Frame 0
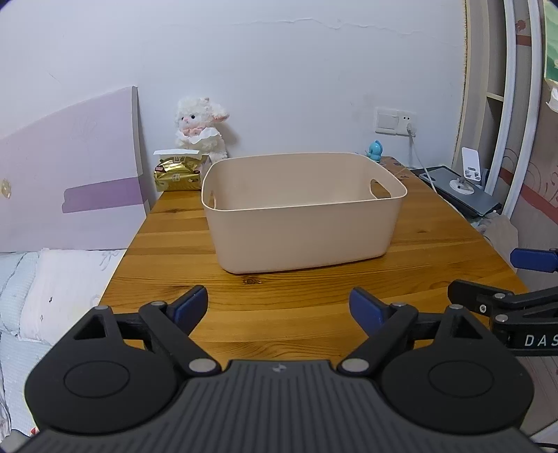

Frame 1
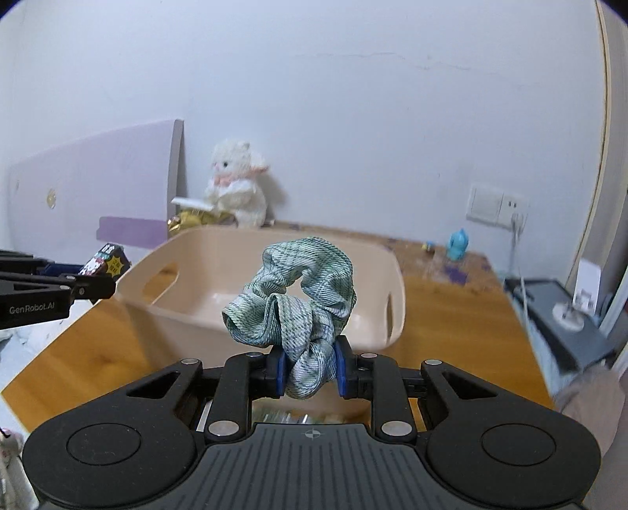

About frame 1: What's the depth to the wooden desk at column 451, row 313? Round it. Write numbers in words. eighteen inches
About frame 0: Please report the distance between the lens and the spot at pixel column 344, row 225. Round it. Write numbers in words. thirteen inches
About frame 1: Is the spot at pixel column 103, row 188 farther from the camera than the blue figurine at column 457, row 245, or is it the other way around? the spot at pixel column 103, row 188
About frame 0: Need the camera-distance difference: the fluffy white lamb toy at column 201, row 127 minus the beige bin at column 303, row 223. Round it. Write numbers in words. thirteen inches
